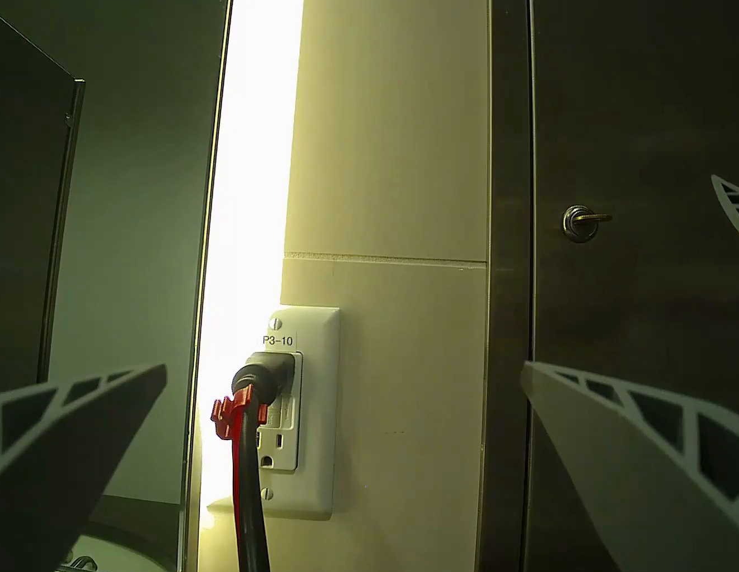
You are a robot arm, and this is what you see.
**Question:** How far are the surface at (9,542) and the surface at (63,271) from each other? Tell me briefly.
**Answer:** Close to 0.235 metres.

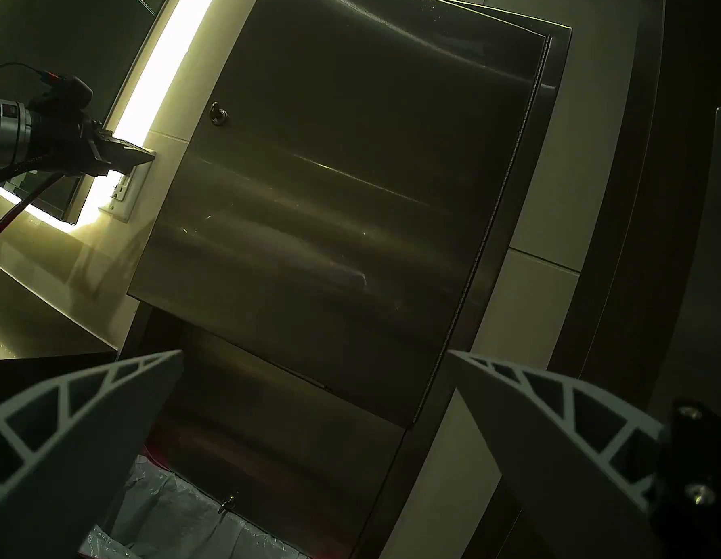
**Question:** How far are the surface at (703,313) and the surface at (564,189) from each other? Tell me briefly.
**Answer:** Close to 0.282 metres.

